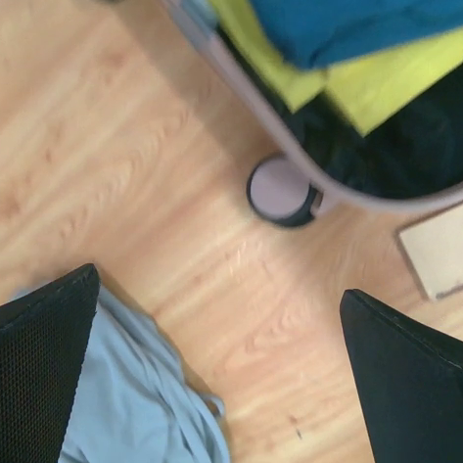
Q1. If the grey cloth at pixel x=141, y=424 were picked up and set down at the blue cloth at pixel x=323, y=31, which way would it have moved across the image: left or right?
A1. Right

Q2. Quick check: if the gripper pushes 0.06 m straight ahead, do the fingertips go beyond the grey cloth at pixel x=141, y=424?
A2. Yes

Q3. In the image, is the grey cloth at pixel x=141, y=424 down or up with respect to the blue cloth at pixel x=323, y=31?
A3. Down

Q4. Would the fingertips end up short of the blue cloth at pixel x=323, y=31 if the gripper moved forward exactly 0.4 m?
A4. No

